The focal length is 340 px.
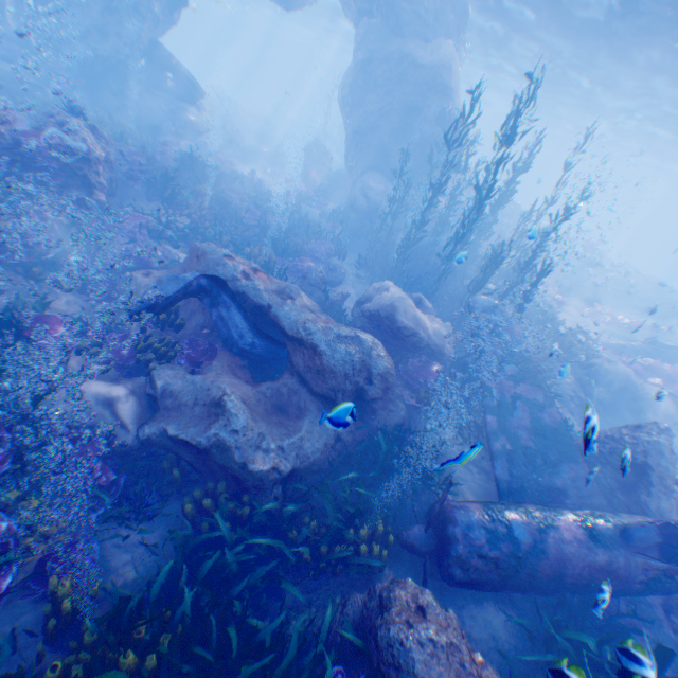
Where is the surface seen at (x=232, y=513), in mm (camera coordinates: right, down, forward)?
(-1872, 3064, 5961)

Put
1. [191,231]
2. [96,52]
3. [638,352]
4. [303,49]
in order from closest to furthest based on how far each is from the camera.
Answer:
[191,231], [96,52], [638,352], [303,49]

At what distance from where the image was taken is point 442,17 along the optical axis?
62.3 feet

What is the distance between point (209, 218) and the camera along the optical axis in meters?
13.0

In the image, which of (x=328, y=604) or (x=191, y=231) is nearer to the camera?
(x=328, y=604)

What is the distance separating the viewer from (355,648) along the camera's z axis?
14.6ft

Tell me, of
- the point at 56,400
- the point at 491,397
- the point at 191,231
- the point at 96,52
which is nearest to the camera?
the point at 56,400

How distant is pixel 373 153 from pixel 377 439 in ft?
64.8

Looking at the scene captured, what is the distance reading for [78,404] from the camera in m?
6.13

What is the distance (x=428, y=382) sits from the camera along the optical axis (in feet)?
30.5

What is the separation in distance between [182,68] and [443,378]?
2185 cm

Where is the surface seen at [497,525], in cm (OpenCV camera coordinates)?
(271, 320, 580)

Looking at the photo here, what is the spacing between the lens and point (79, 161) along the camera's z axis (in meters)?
9.18

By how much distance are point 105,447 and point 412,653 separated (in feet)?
19.9

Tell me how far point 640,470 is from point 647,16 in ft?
59.9

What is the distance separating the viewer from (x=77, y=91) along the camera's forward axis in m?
16.4

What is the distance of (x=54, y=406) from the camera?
6012mm

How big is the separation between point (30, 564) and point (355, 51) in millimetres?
26618

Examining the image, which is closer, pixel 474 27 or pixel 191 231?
pixel 191 231

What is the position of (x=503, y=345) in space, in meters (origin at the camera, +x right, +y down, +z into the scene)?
(4.70, 0.20, 9.67)

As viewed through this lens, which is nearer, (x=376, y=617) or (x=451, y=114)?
(x=376, y=617)

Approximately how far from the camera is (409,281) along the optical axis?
55.1 feet

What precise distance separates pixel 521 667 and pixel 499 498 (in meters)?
2.80
